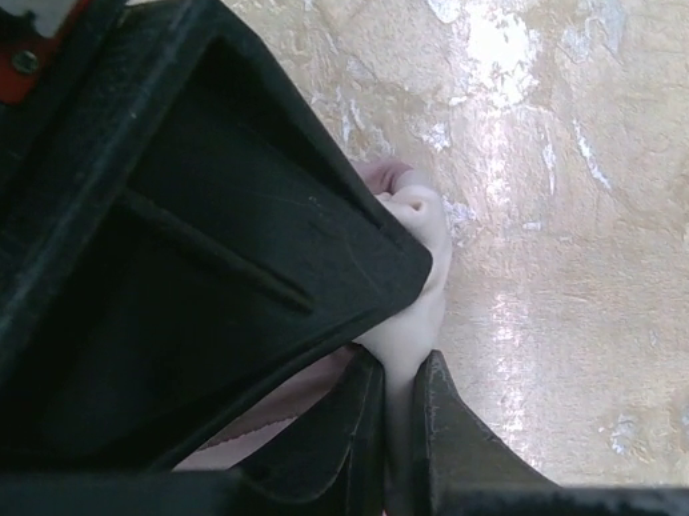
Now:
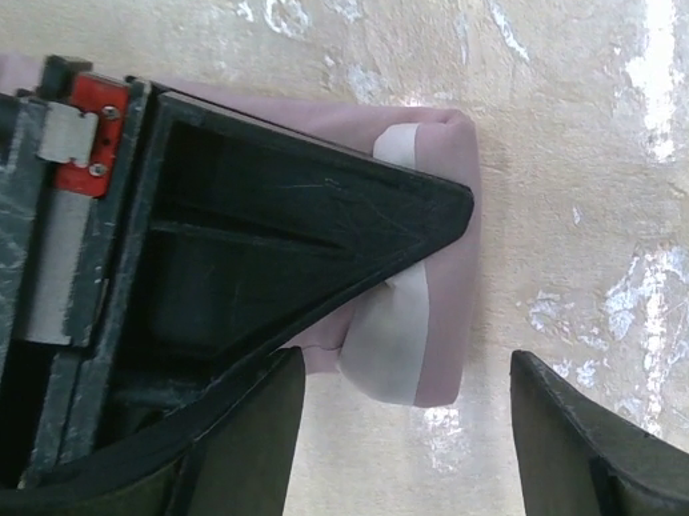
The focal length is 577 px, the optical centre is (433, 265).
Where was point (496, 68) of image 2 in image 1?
[582, 199]
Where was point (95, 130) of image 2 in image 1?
moved
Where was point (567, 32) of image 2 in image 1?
[645, 164]
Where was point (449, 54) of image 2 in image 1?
[538, 184]
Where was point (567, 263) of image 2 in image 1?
[644, 384]
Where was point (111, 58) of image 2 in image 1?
hidden
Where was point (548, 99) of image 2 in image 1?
[628, 227]
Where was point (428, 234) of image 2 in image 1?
moved
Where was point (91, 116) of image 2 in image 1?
moved
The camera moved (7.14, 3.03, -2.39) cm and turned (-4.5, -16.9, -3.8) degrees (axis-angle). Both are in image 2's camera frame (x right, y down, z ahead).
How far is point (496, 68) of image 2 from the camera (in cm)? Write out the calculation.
Same point in image 1: (582, 199)
Lens distortion: small
With the camera's turn undone = (582, 199) rotated by (4.5, 16.9, 3.8) degrees = (795, 158)
Shift in x = 795 - 496 = 299 px
Pixels from centre = 795 - 433 = 362 px
Depth = (focal length · move right - pixels from centre · move ahead) / shift = (577 · 7.14 - 362 · (-2.39)) / 299 = (4119.78 - (-865.18)) / 299 = 4984.96 / 299 = 16.7 cm
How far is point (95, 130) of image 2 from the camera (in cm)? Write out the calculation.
Same point in image 1: it moved, so can't triangulate
Depth by eye ≈ 9.9 cm
